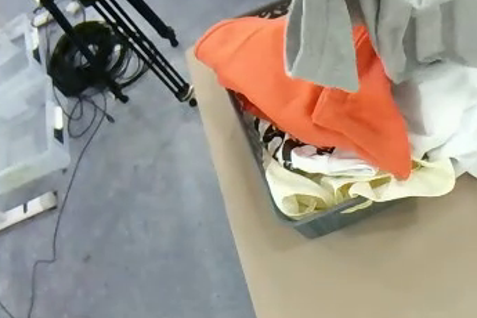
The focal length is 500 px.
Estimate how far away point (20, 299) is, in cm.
168.5
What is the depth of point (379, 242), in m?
0.663
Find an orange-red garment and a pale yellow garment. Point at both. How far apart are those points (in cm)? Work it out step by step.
Orange-red garment: at (241, 49), depth ≈ 54.6 cm
Pale yellow garment: at (300, 194), depth ≈ 53.8 cm
Difference across the image ≈ 18.0 cm
Depth difference = 54.6 − 53.8 = 0.8 cm
Total distance = √(difference across the image² + depth difference²) = √(18.0² + 0.8²) = 18.0 cm
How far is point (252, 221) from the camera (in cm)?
69.3
